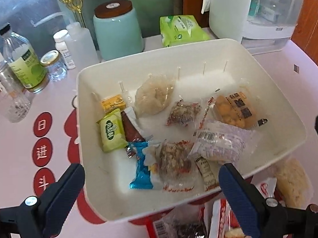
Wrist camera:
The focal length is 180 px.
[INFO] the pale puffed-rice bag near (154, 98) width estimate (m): 0.061
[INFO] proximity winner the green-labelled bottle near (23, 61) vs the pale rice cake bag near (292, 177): pale rice cake bag
